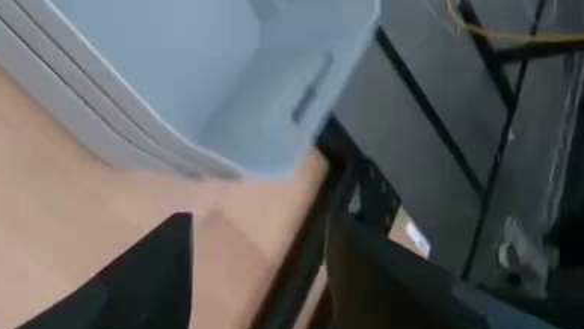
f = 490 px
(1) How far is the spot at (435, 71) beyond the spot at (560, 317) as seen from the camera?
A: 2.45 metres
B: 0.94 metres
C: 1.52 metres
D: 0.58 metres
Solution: B
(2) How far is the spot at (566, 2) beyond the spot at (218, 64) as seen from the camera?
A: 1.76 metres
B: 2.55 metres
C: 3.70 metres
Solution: C
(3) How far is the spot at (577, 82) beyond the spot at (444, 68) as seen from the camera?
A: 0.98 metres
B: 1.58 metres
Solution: B
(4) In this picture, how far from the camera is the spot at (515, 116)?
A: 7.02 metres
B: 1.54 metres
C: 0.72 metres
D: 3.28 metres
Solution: D
